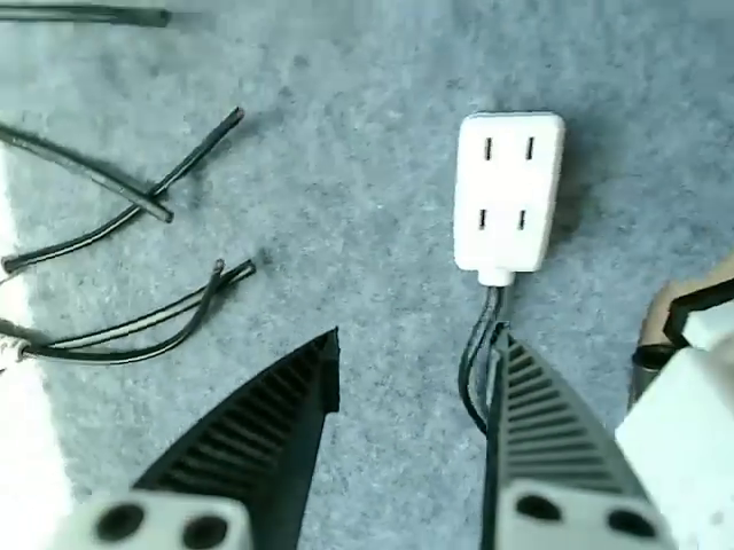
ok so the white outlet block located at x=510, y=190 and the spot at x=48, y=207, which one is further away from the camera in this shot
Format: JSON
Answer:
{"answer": "spot at x=48, y=207"}
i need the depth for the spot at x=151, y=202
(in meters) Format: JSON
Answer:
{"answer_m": 0.201}
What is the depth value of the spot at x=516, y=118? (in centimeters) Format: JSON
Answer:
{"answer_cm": 14.9}
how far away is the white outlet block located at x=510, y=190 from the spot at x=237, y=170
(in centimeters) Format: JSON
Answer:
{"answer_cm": 9.9}
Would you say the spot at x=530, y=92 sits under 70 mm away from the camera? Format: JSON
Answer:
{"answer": false}
